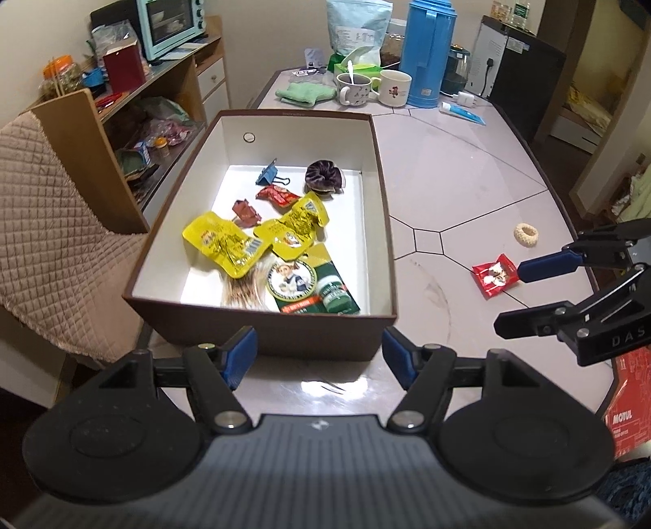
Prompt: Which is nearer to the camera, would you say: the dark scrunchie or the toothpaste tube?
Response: The dark scrunchie

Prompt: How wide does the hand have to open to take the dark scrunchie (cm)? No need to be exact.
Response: Approx. 6 cm

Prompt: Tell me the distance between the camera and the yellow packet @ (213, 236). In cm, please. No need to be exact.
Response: Approx. 39 cm

